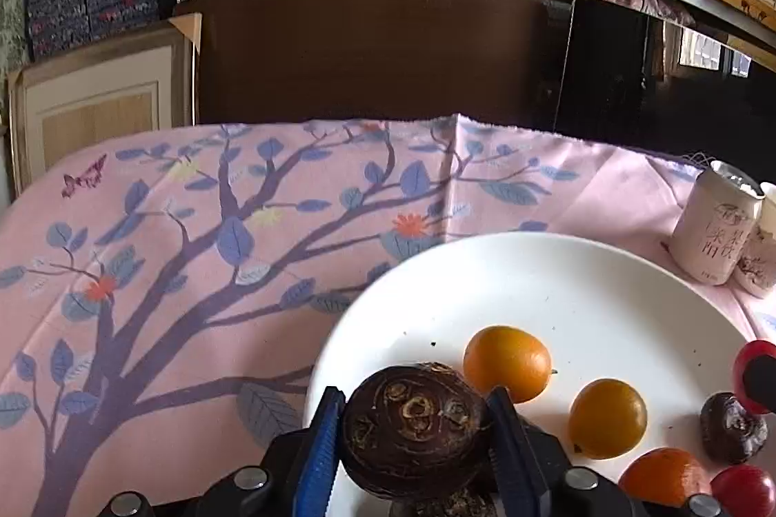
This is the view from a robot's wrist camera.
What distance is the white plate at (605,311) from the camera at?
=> 24.6 cm
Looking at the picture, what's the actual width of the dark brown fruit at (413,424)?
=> 3.7 cm
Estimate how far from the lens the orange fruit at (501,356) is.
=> 18.1 cm
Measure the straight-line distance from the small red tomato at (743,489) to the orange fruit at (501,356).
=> 13.0 cm
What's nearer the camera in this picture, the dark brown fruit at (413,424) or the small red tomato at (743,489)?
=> The dark brown fruit
